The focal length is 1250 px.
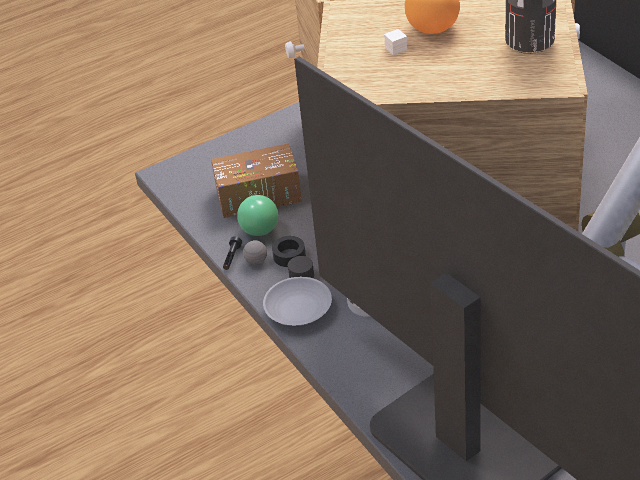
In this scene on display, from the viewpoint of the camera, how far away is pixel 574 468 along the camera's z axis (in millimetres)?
1408

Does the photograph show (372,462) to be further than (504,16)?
Yes

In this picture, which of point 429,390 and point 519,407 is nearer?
point 519,407

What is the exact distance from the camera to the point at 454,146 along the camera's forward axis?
5.403 ft

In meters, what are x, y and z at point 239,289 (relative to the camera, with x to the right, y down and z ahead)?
(-0.118, 0.073, 1.840)

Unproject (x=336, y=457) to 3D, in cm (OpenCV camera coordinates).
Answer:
(3.7, 48.2, 277.4)

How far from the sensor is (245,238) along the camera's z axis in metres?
1.924

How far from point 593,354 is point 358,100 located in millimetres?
382

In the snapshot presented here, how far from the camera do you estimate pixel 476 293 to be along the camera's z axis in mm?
1395

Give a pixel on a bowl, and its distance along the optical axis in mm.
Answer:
[297, 301], 1805 mm

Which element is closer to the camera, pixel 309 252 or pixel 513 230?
pixel 513 230

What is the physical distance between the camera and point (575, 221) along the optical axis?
1721 millimetres

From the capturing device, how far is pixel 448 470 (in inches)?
61.01

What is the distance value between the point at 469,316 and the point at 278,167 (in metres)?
0.630

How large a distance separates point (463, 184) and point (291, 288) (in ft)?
1.832

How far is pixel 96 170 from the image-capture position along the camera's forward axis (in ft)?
11.916

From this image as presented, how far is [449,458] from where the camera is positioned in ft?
5.129

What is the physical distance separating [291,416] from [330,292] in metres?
1.135
